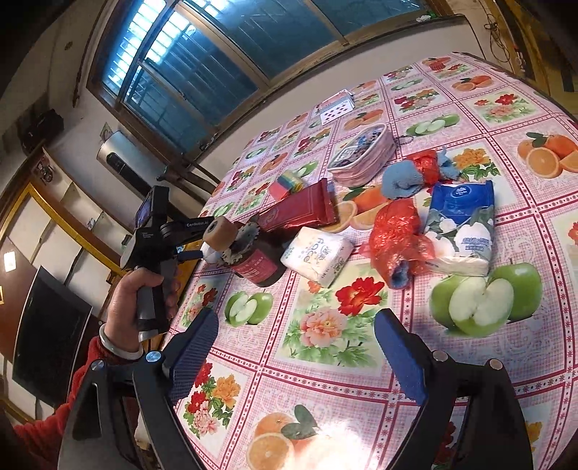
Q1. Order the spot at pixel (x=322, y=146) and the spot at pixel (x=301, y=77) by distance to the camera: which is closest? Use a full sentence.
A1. Comparing the spot at pixel (x=322, y=146) and the spot at pixel (x=301, y=77), the smaller distance from the camera belongs to the spot at pixel (x=322, y=146).

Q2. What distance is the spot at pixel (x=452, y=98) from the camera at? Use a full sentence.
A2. The camera is separated from the spot at pixel (x=452, y=98) by 230mm.

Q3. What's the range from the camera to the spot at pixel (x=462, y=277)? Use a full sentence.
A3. The distance from the camera to the spot at pixel (x=462, y=277) is 124mm.

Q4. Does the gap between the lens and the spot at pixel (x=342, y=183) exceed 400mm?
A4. no

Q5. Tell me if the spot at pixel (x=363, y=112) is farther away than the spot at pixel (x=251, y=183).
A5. no

